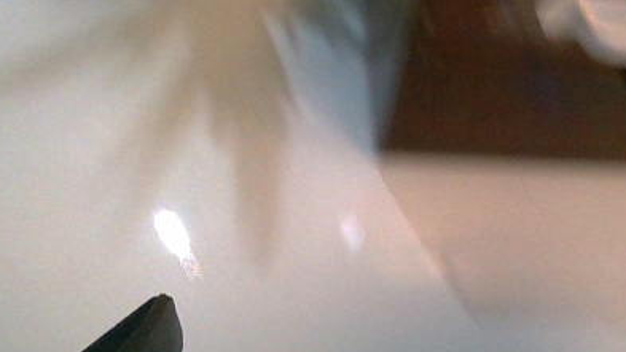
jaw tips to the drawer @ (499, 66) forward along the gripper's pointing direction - 319 millimeters.
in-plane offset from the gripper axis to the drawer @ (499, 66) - Right by 76 millimeters, down by 70 millimeters.
